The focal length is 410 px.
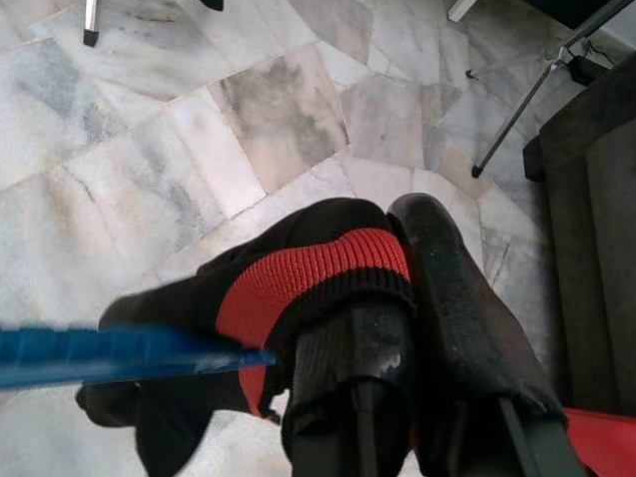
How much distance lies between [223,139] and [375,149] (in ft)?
1.347

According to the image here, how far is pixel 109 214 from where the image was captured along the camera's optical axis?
2.607 feet

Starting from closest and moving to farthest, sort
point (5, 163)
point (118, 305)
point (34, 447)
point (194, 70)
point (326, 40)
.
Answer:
point (118, 305) → point (34, 447) → point (5, 163) → point (194, 70) → point (326, 40)

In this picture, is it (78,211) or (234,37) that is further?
(234,37)

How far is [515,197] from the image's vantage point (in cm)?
126.8

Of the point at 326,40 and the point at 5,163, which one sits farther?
the point at 326,40

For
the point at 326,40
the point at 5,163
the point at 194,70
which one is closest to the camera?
the point at 5,163

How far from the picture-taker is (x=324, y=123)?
1064 mm

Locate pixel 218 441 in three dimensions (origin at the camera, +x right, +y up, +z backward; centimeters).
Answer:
(-18.3, -37.5, -75.2)

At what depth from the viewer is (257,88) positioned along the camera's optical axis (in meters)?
1.015

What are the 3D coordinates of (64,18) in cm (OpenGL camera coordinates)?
(-55.7, 48.3, -88.2)

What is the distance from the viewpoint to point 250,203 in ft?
3.000

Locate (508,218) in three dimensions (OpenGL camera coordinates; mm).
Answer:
(577, 59, -1226)

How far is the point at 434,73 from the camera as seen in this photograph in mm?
1308

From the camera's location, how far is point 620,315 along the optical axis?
34.74 inches

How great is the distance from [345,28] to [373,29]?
4.13 inches

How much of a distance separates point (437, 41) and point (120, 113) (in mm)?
1052

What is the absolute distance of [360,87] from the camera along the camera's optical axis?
1158mm

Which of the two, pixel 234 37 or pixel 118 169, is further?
pixel 234 37

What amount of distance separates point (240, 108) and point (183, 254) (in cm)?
38.8

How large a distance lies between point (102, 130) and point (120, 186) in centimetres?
13.1

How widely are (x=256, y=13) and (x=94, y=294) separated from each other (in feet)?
2.724

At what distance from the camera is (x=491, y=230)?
1.180 meters
